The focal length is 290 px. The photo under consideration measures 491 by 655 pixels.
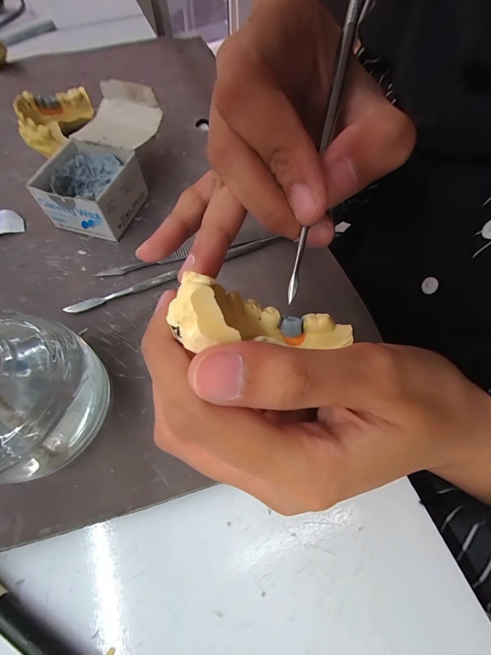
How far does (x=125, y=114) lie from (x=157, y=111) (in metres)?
0.03

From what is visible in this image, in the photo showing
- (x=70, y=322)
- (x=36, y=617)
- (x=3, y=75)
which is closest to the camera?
(x=36, y=617)

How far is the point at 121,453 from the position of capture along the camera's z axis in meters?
0.15

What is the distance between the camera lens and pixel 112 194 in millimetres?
193

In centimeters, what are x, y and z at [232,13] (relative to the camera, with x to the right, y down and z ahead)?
(-9.7, -204.0, 198.2)

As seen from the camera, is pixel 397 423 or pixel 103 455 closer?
pixel 397 423

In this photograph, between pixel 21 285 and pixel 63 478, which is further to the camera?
pixel 21 285

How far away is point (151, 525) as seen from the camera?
133 millimetres

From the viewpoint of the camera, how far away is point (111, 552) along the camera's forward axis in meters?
0.13

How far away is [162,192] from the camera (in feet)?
0.79

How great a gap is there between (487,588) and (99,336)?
24.1 cm

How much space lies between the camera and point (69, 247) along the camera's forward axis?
0.21 meters

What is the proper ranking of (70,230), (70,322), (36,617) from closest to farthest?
(36,617), (70,322), (70,230)

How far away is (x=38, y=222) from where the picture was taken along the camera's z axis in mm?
220

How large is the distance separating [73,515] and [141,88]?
276 mm

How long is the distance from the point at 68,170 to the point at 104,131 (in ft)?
0.13

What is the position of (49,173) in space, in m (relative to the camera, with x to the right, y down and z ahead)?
(-0.137, -0.107, 0.201)

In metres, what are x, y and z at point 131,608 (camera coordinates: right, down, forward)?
(-0.049, 0.120, 0.119)

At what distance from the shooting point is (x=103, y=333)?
17.8 cm

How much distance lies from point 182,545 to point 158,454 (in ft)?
0.14

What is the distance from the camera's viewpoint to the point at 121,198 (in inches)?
7.98

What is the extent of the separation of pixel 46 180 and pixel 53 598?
238 mm

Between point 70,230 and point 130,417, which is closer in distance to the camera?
point 130,417
